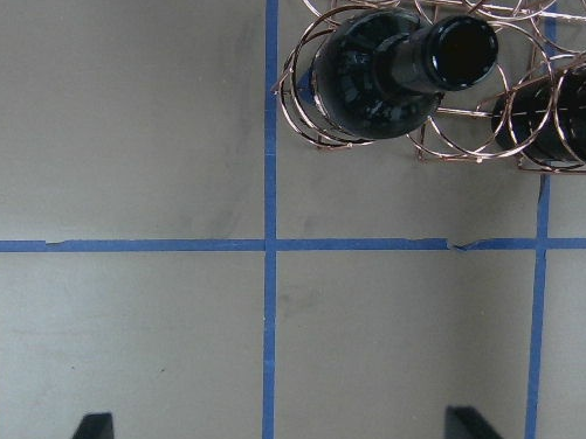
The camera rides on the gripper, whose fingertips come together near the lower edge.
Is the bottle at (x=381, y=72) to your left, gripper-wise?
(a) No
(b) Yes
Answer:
a
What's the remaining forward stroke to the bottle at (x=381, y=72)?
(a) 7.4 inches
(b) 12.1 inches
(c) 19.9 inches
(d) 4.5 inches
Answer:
d
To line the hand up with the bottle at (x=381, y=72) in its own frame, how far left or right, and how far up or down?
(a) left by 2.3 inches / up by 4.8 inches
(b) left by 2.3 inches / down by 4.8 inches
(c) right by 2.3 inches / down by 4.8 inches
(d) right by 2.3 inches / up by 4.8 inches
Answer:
d
